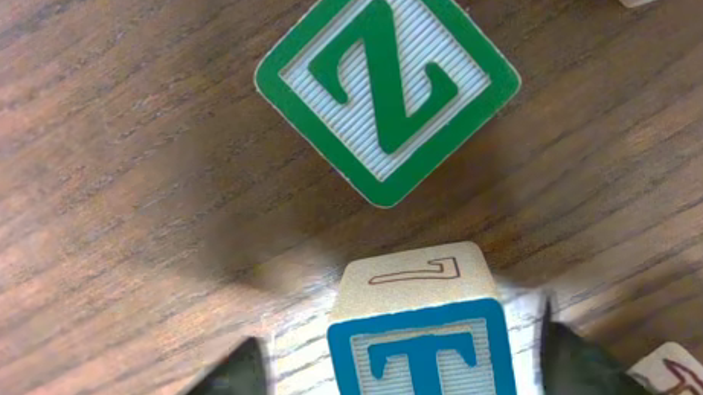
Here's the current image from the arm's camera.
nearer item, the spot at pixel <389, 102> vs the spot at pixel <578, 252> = spot at pixel <389, 102>
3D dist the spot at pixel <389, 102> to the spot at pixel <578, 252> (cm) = 6.2
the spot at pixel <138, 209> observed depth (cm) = 11.6
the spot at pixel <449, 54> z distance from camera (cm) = 7.2
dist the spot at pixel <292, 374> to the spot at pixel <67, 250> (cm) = 5.9
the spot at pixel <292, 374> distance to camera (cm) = 12.0
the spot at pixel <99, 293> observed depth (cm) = 12.1
